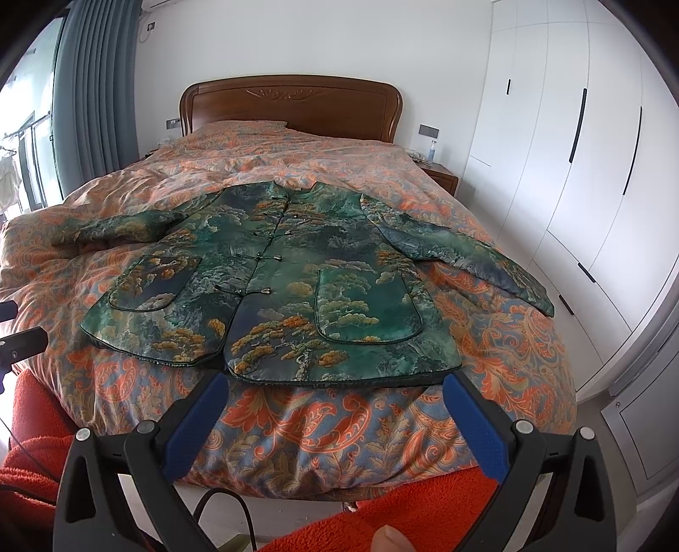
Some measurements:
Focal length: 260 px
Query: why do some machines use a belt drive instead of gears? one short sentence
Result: Belts run quietly, absorb shock and can link shafts that are far apart.
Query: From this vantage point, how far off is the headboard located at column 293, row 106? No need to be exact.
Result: 160 cm.
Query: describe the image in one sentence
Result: A long-sleeved garment with a landscape-like print is spread out on a bed with paisley-style bedding, in a bedroom with white fitted cupboards, seen past a gripper's jaws.
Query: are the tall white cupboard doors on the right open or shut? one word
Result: Shut
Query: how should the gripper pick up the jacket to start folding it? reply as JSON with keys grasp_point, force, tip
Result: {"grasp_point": "end of one sleeve", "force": "light", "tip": "pinch only the jacket fabric, not the bedding under it, and fold the sleeve in over the body"}
